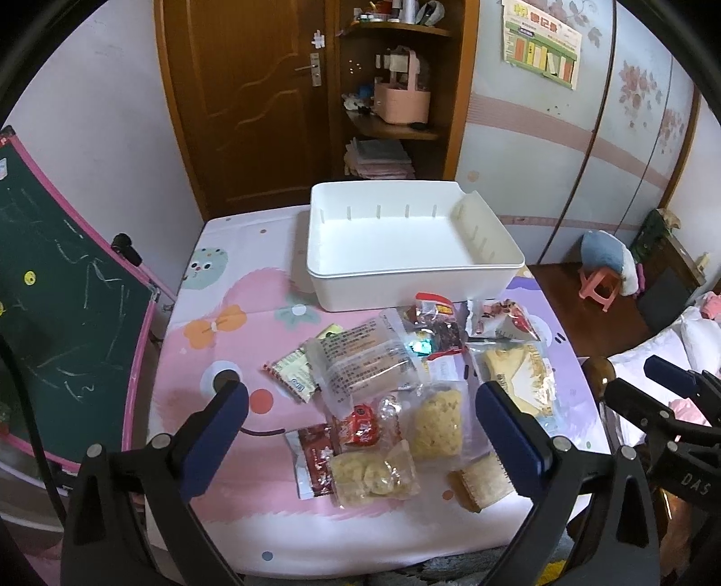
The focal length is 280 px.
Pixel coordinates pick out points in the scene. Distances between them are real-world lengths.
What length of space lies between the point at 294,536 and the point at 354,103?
1432mm

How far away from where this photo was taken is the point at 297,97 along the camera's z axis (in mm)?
1091

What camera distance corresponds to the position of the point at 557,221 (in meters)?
1.166

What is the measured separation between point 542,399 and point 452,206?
1.362 feet

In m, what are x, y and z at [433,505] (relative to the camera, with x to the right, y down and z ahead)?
(0.083, 0.221, 0.241)

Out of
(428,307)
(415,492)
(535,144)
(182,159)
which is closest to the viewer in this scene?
(415,492)

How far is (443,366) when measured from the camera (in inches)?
12.95

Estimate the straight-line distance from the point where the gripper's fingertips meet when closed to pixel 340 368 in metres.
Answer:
0.160

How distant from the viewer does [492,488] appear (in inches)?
9.31

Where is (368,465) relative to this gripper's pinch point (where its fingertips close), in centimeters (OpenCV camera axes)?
(1.0, 12.7, 11.8)

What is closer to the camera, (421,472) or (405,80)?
(421,472)

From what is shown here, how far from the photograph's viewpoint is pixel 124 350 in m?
0.453

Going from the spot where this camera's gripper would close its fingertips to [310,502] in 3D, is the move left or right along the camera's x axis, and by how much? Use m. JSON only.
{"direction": "left", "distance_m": 0.053}

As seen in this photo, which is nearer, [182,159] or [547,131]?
[547,131]

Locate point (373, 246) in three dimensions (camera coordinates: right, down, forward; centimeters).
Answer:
(2.8, -10.7, 49.4)

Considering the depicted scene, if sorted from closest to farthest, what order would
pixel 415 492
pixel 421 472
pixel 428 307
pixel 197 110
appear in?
pixel 415 492
pixel 421 472
pixel 428 307
pixel 197 110

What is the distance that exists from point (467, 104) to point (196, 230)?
5.097ft

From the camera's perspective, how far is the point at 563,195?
103.1cm

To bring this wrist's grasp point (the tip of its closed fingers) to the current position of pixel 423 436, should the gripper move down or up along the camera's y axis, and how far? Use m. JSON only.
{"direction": "down", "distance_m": 0.104}

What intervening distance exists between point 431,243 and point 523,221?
38.75 inches

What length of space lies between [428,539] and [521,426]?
0.260m

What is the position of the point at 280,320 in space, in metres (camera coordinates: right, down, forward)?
(-0.114, 0.022, 0.395)

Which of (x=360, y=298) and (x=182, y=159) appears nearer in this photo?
(x=360, y=298)

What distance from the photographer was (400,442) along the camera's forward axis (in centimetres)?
26.2

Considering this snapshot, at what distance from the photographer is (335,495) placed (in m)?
0.241

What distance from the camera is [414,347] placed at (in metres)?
0.338

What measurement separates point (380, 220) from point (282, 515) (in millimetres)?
524
